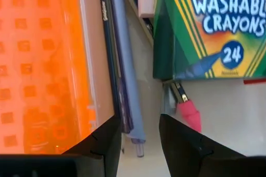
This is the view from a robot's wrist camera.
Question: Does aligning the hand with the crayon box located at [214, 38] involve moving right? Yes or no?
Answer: yes

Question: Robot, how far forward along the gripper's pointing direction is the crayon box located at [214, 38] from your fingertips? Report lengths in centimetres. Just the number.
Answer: 1.0

